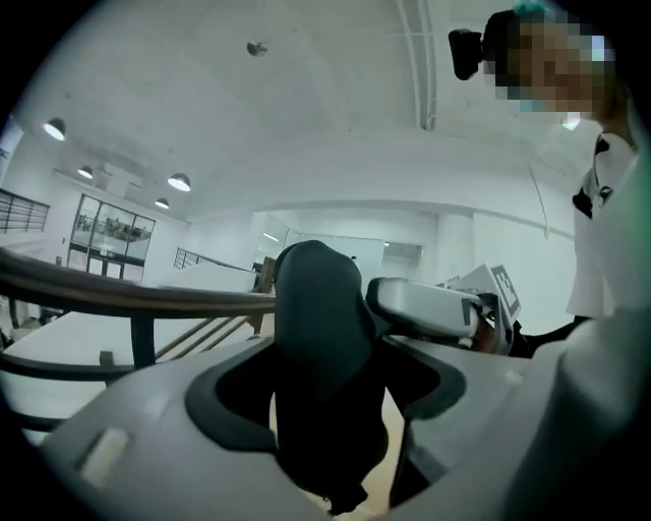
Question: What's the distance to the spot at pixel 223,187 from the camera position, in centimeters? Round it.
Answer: Looks like 335 cm.

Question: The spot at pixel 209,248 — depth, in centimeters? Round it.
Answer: About 375 cm.

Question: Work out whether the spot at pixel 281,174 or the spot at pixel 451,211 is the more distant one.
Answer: The spot at pixel 281,174 is the farther one.

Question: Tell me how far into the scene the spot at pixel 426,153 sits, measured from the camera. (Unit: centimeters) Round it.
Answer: 149 cm from the camera.

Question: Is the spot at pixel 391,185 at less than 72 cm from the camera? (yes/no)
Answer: No.

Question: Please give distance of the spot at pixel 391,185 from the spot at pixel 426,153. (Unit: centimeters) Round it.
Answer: I'd say 71 cm.

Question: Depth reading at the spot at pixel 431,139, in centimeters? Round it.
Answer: 147 cm, roughly.

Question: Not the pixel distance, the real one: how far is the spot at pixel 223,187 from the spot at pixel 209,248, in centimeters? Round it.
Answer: Close to 175 cm.

